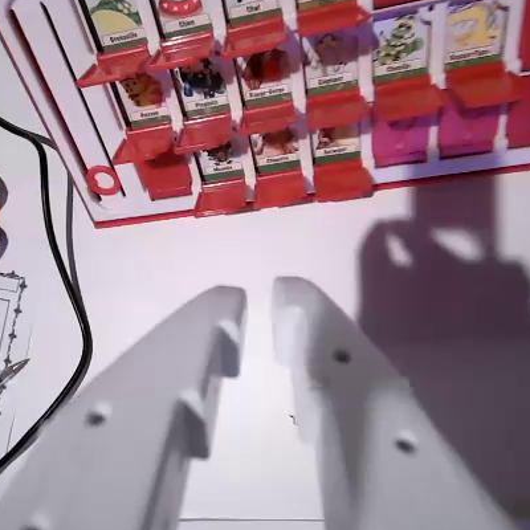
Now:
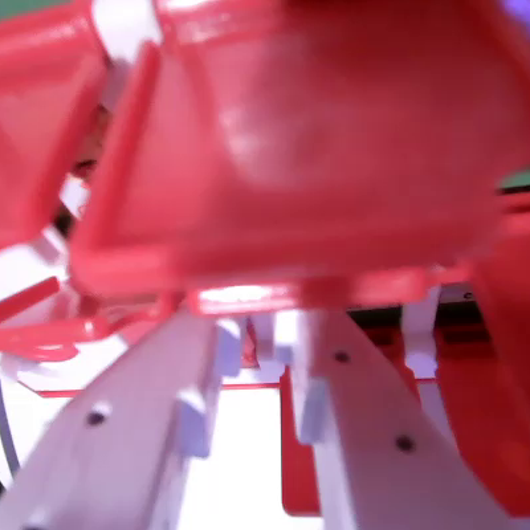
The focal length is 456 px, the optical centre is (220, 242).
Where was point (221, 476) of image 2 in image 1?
[176, 265]
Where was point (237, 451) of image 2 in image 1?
[183, 252]
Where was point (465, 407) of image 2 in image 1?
[259, 191]
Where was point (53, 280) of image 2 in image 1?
[119, 136]
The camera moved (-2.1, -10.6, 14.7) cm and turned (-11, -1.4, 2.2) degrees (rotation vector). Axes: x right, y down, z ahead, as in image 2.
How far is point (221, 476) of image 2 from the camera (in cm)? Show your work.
Same point in image 1: (176, 265)
Lens distortion: small
Without the rotation = (176, 265) rotated by (11, 1.4, -2.2) degrees = (186, 179)
Parallax in y = 179 - 476 = -297 px
Pixels from centre = 179 - 242 = -63 px
Depth = (focal length × move down - pixels from centre × move ahead) / parallax = (456 × (-10.6) - (-63) × 14.7) / (-297) = (-4833.6 - (-926.1)) / (-297) = -3907.5 / (-297) = 13.2 cm
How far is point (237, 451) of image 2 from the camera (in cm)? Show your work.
Same point in image 1: (183, 252)
Lens distortion: small
Without the rotation = (183, 252) rotated by (11, 1.4, -2.2) degrees = (193, 165)
Parallax in y = 165 - 451 = -286 px
Pixels from centre = 165 - 242 = -77 px
Depth = (focal length × move down - pixels from centre × move ahead) / parallax = (456 × (-10.6) - (-77) × 14.7) / (-286) = (-4833.6 - (-1131.9)) / (-286) = -3701.7 / (-286) = 12.9 cm
